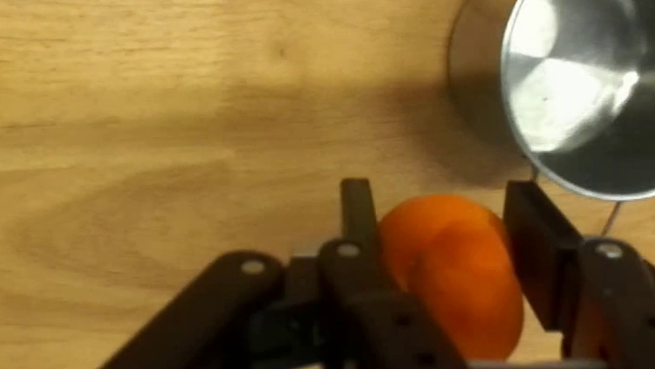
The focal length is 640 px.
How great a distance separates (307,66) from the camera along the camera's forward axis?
0.869 ft

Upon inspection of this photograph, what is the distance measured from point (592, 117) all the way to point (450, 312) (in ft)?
0.59

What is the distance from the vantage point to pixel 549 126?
0.929 ft

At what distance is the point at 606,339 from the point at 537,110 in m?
0.20

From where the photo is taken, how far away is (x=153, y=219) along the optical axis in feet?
0.89

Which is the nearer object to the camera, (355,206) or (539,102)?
(355,206)

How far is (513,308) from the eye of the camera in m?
0.14

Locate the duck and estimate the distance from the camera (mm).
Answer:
(455, 273), 141 mm

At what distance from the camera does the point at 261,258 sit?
0.12m

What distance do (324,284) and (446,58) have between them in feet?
0.58

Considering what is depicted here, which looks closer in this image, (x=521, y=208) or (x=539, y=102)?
(x=521, y=208)

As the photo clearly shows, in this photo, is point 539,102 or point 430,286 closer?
point 430,286

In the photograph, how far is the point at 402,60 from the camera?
0.27 metres

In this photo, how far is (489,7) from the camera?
233 millimetres

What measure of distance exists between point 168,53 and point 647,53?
0.666 ft

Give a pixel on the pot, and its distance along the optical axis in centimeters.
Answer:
[478,55], 23.6 centimeters

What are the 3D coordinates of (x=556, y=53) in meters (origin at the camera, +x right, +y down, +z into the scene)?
(0.100, -0.057, 0.277)

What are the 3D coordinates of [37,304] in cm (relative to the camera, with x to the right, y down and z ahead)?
(-12.3, 5.0, 27.3)

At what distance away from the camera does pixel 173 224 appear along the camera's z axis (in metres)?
0.27
